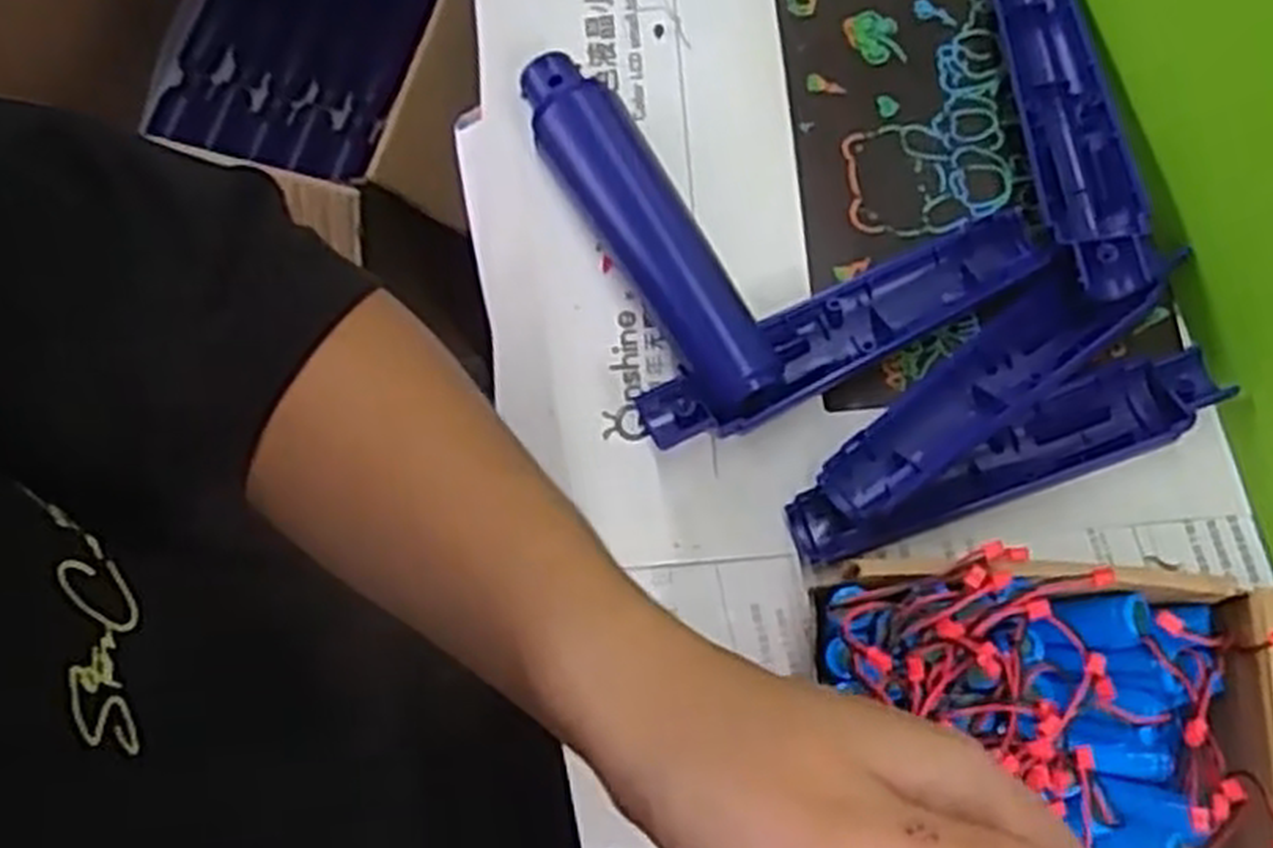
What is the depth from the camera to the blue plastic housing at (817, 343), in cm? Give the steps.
Edge pixels: (645, 432), (1038, 229)
Actual span across the line of sight ≈ 17.0 cm
Span in the image = √((1038 − 645)² + (432 − 229)²) = 442 px
Focal length ≈ 1090 px
Distance from the camera = focal length × actual span ÷ span in the image = 1090 × 17.0 ÷ 442 = 41.9 cm
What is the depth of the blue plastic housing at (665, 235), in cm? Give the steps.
Edge pixels: (535, 56), (758, 398)
Actual span across the line of sight ≈ 16.0 cm
Span in the image = √((758 − 535)² + (398 − 56)²) = 408 px
Distance from the camera = focal length × actual span ÷ span in the image = 1090 × 16.0 ÷ 408 = 42.7 cm
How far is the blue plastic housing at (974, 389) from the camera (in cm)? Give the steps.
Edge pixels: (847, 518), (1167, 257)
Actual span across the line of sight ≈ 15.5 cm
Span in the image = √((1167 − 847)² + (518 − 257)²) = 413 px
Distance from the camera = focal length × actual span ÷ span in the image = 1090 × 15.5 ÷ 413 = 40.9 cm
